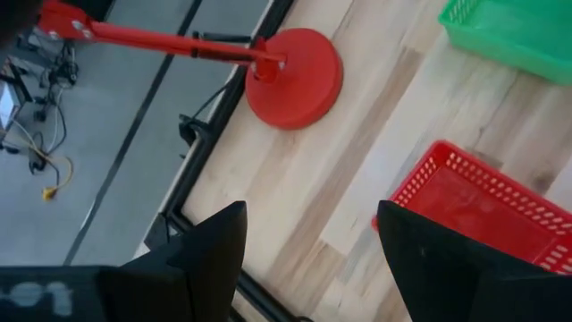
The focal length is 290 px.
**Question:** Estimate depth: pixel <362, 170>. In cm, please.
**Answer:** Pixel <362, 170> sits about 37.1 centimetres away.

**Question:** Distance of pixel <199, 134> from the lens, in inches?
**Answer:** 18.7 inches or so.

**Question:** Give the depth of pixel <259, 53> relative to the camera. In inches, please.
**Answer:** The depth is 14.0 inches.

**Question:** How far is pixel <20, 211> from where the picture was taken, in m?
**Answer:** About 2.333 metres.

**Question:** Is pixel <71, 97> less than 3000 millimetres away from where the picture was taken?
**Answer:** Yes.

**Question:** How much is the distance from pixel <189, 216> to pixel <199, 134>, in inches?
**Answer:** ~5.4 inches

